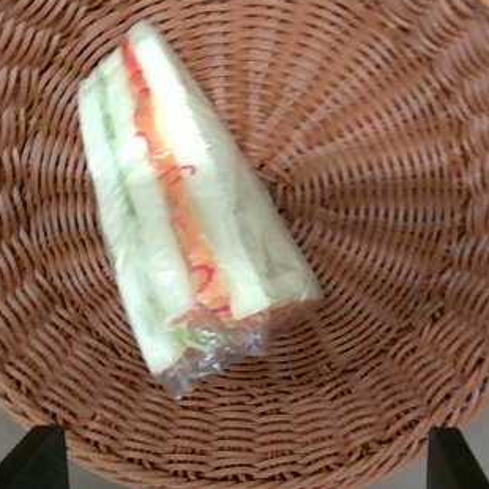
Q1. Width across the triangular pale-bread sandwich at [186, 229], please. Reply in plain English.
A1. The triangular pale-bread sandwich at [186, 229] is roughly 60 millimeters across.

